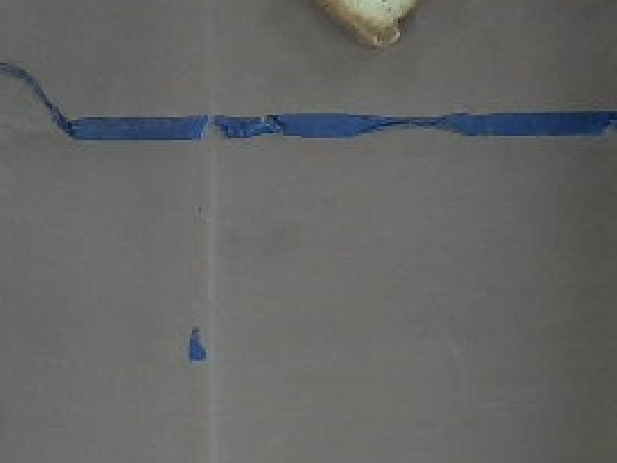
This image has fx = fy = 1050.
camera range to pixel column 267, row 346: 460 mm.
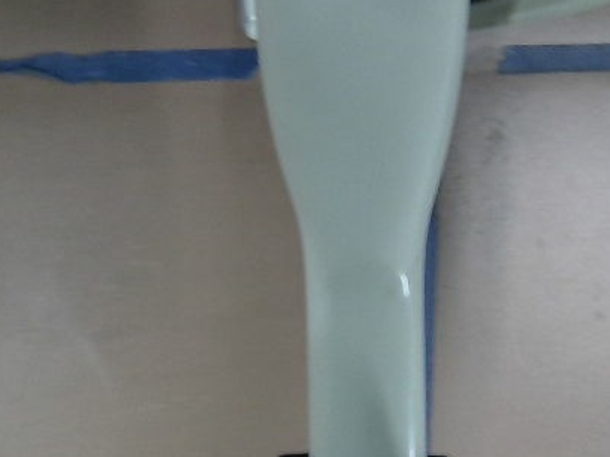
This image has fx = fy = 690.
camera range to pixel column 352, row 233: 142 mm.
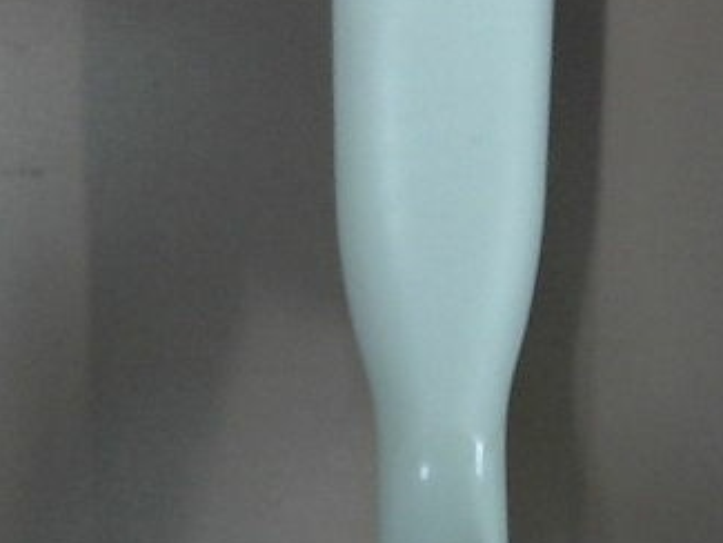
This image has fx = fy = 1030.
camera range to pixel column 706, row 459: 244 mm.
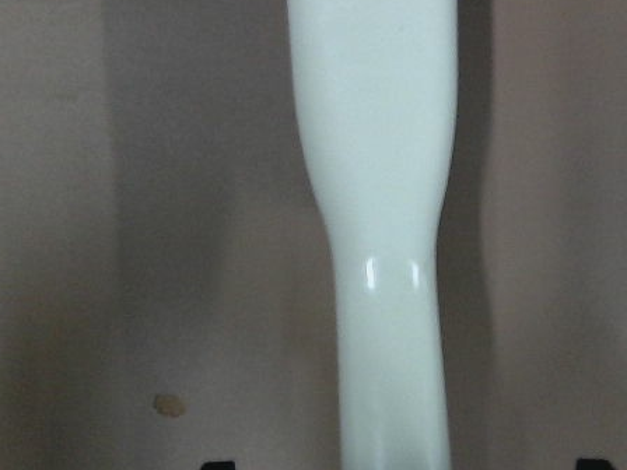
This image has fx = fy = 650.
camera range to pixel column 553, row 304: 204 mm.
